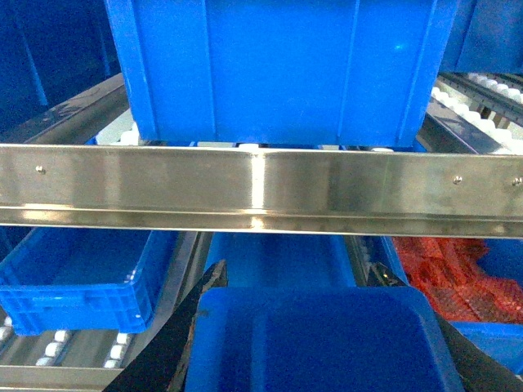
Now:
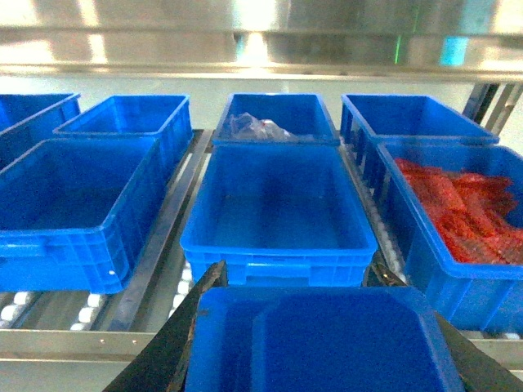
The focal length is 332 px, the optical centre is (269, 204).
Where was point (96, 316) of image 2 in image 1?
[124, 353]
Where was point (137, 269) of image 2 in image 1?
[158, 311]
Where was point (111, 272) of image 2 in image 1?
[137, 315]
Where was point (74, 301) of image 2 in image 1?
[105, 339]
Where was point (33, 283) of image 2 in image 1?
[72, 325]
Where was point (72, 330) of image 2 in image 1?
[106, 367]
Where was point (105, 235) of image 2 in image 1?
[134, 288]
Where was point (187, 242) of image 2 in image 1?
hidden
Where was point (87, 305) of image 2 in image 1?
[117, 343]
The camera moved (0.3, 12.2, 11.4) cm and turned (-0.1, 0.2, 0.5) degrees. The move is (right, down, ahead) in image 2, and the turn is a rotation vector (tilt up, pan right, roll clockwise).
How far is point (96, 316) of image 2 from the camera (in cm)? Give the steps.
In image 1: (124, 353)
Lens distortion: small
With the camera's turn undone = (124, 353) rotated by (0.1, -0.2, -0.5) degrees = (124, 354)
Shift in y = 354 - 316 = 38 px
Pixels from centre = 354 - 204 = 150 px
Depth = (focal length * move down - pixels from centre * move ahead) / shift = (332 * 12.2 - 150 * 11.4) / 38 = (4050.4 - 1710) / 38 = 2340.4 / 38 = 61.6 cm
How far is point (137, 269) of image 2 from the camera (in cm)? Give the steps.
In image 1: (158, 311)
Lens distortion: small
With the camera's turn undone = (158, 311) rotated by (0.1, -0.2, -0.5) degrees = (158, 311)
Shift in y = 311 - 269 = 42 px
Pixels from centre = 311 - 204 = 107 px
Depth = (focal length * move down - pixels from centre * move ahead) / shift = (332 * 12.2 - 107 * 11.4) / 42 = (4050.4 - 1219.8) / 42 = 2830.6 / 42 = 67.4 cm
